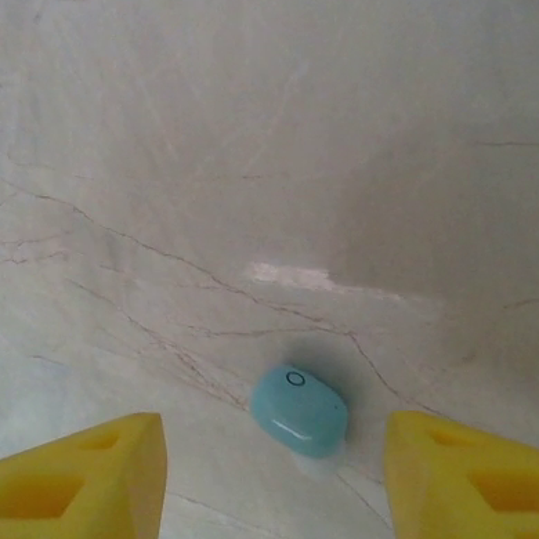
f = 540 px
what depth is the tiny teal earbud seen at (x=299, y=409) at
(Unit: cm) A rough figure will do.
11

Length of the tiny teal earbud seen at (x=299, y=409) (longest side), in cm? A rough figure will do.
2

